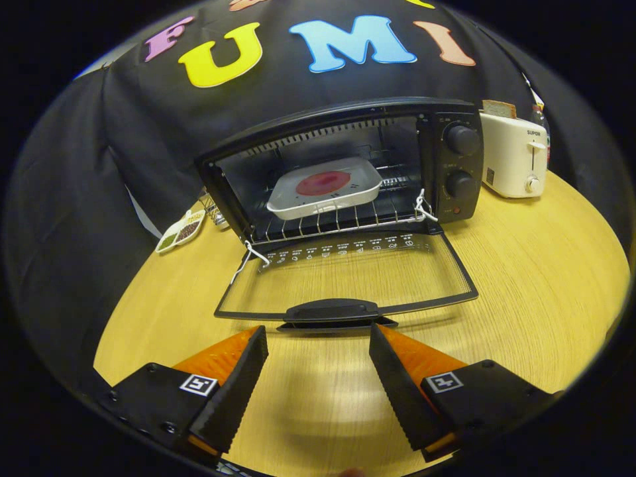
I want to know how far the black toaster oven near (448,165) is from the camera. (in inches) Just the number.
7.4
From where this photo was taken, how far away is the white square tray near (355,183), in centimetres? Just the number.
26.2
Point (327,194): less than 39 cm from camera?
Yes.
